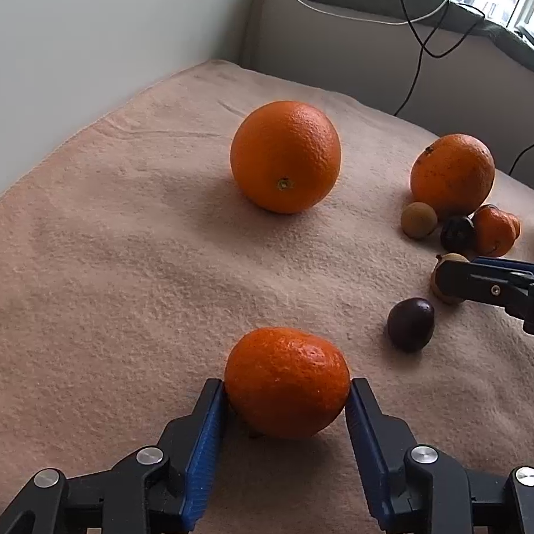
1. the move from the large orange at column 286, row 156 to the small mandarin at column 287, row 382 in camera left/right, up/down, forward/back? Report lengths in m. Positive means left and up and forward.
(-0.001, -0.093, -0.067)
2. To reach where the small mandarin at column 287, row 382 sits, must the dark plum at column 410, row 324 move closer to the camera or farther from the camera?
closer
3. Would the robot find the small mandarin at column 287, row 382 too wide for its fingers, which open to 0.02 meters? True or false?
True.
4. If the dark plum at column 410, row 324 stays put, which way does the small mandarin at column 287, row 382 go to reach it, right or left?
right
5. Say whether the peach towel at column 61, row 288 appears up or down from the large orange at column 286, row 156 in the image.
down
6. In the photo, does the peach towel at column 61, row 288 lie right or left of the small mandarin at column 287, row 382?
left
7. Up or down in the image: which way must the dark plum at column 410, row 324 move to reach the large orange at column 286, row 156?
up
